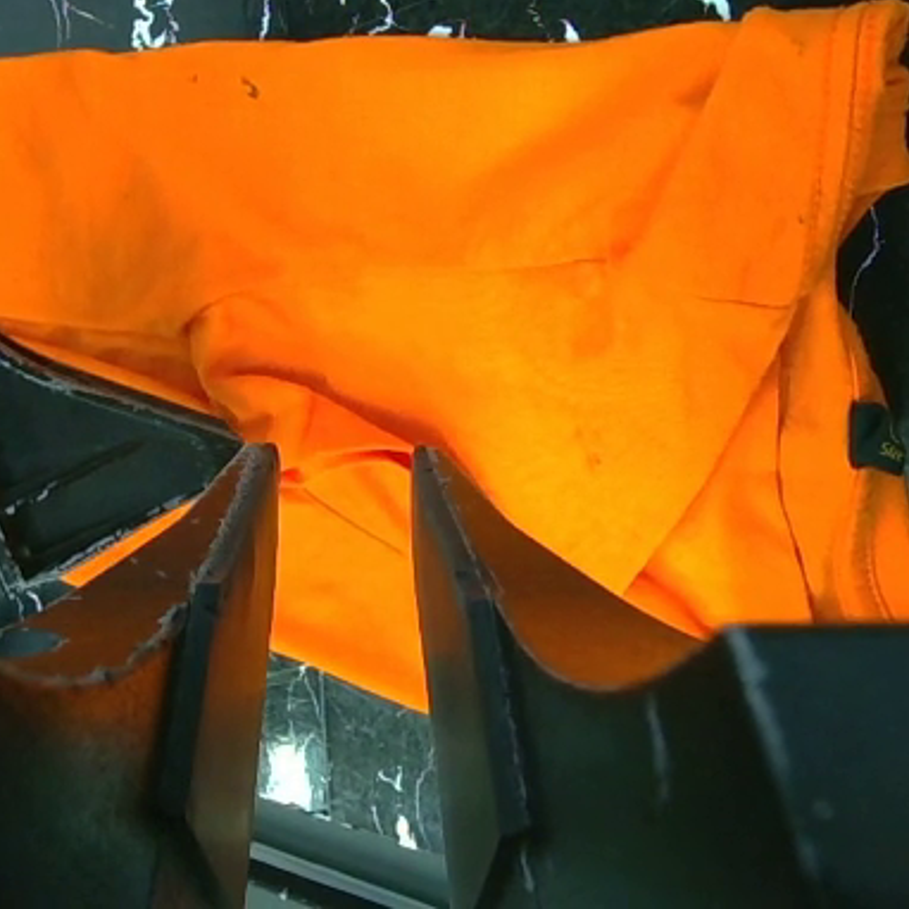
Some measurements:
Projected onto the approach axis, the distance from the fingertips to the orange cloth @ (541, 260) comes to 107 mm.
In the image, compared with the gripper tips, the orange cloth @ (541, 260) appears higher.
